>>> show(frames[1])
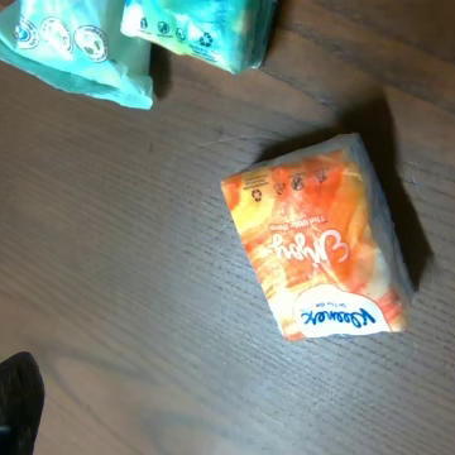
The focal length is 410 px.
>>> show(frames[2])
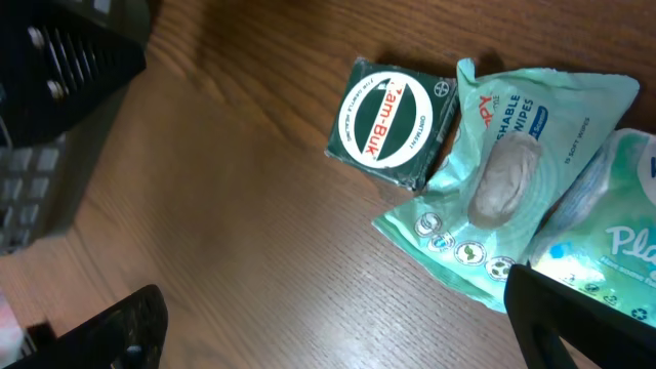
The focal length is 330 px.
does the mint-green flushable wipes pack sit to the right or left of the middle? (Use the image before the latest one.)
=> Left.
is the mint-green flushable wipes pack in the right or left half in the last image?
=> Right.
